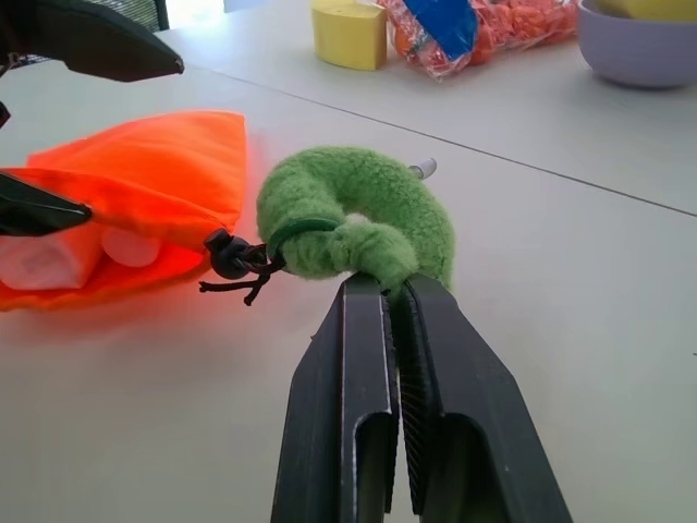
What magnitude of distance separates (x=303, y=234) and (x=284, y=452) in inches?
2.18

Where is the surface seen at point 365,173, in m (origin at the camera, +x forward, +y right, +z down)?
(0.118, 0.006, -0.024)

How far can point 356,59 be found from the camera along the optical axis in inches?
17.20

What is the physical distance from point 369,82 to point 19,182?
13.15 inches

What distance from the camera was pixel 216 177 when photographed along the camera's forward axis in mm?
235

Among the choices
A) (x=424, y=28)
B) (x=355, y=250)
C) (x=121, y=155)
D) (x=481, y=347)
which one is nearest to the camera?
(x=481, y=347)

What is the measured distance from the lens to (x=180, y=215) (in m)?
0.18

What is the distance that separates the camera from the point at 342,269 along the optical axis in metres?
0.10

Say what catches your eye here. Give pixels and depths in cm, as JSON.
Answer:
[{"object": "white tube", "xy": [45, 259], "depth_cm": 20.2}]

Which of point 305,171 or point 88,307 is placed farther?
point 88,307

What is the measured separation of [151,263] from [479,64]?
1.200 feet

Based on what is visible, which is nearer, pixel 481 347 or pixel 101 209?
pixel 481 347

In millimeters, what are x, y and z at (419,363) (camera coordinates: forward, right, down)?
(67, 12, 16)

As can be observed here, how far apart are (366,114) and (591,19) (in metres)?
0.18

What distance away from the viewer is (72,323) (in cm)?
19.3

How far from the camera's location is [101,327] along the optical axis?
0.19 meters

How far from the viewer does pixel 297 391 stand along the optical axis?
0.07m

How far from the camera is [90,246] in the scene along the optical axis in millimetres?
208
